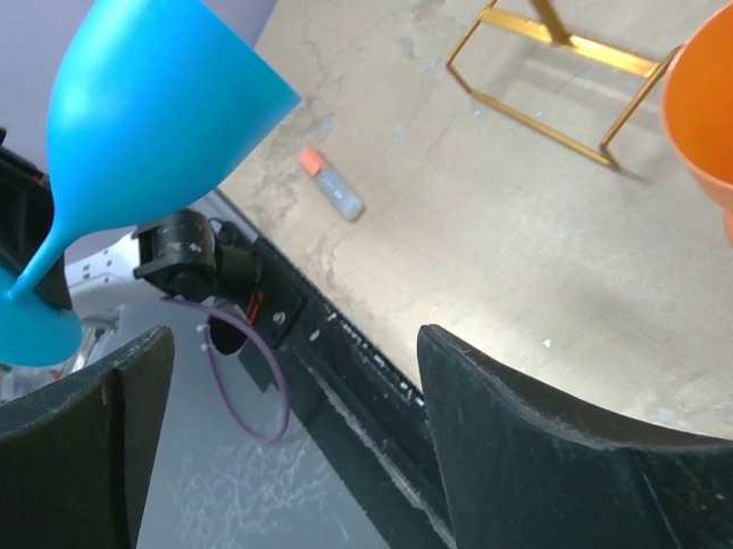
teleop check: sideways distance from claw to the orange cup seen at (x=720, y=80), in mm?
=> Right: 175 millimeters
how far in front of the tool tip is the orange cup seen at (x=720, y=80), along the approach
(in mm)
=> ~110 millimeters
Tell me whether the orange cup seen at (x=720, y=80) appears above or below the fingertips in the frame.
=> Above
